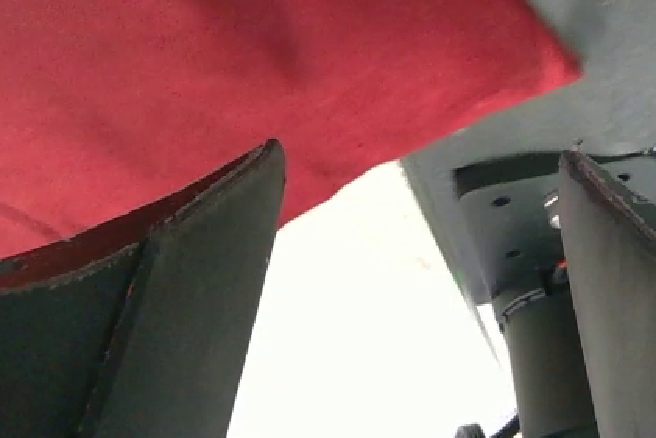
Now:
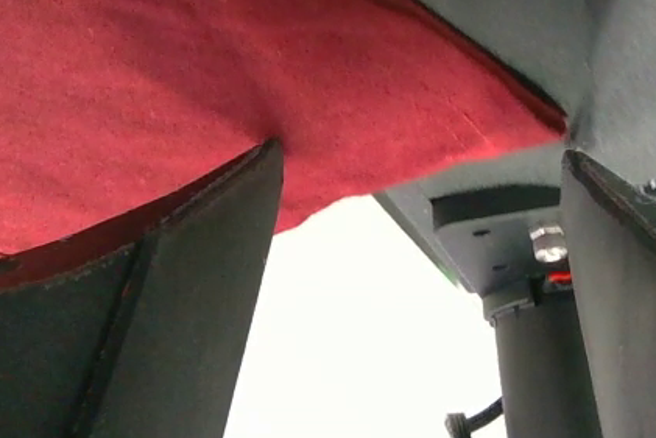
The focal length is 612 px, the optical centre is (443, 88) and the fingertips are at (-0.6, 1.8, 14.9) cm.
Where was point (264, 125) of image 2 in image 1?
[311, 71]
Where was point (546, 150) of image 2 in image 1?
[563, 105]
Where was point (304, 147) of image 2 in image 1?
[346, 97]
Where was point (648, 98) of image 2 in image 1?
[652, 44]
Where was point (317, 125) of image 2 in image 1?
[360, 70]
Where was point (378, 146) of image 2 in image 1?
[413, 96]
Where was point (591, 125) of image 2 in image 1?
[602, 74]
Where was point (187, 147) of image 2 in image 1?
[239, 96]
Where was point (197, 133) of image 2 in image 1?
[250, 79]
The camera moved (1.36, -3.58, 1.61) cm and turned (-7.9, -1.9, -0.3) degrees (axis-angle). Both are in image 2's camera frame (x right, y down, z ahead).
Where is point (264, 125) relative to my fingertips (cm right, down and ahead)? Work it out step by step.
Match in image 1: (311, 71)
Lens distortion: small
Without the rotation = (311, 71) rotated by (7.9, 1.9, 0.3) degrees = (331, -15)
Disparity in y = -15 − 125 = -140 px
Pixels from centre = -15 − 88 = -103 px
Depth = (focal length × move down − pixels from centre × move ahead) / disparity = (612 × (-3.58) − (-103) × 1.61) / (-140) = (-2190.96 − (-165.83)) / (-140) = -2025.13 / (-140) = 14.5 cm
Right of the camera = (x − centre x) × depth / focal length = (264 − 443) × 14.5 / 612 = -4.2 cm
Down from the camera = (y − centre y) × depth / focal length = (125 − 88) × 14.5 / 612 = 0.9 cm
Offset = (right, down, depth) − fingertips = (-4.2, 0.9, 14.5) − (-0.6, 1.8, 14.9) = (-3.6, -0.9, -0.4) cm
Between the fingers? maybe
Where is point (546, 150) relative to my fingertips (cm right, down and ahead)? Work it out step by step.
Match in image 1: (563, 105)
Lens distortion: small
Without the rotation = (563, 105) rotated by (7.9, 1.9, 0.3) degrees = (585, 21)
Disparity in y = 21 − 150 = -129 px
Pixels from centre = 21 − 88 = -67 px
Depth = (focal length × move down − pixels from centre × move ahead) / disparity = (612 × (-3.58) − (-67) × 1.61) / (-129) = (-2190.96 − (-107.87)) / (-129) = -2083.09 / (-129) = 16.1 cm
Right of the camera = (x − centre x) × depth / focal length = (546 − 443) × 16.1 / 612 = 2.7 cm
Down from the camera = (y − centre y) × depth / focal length = (150 − 88) × 16.1 / 612 = 1.6 cm
Offset = (right, down, depth) − fingertips = (2.7, 1.6, 16.1) − (-0.6, 1.8, 14.9) = (3.3, -0.2, 1.2) cm
Between the fingers? maybe
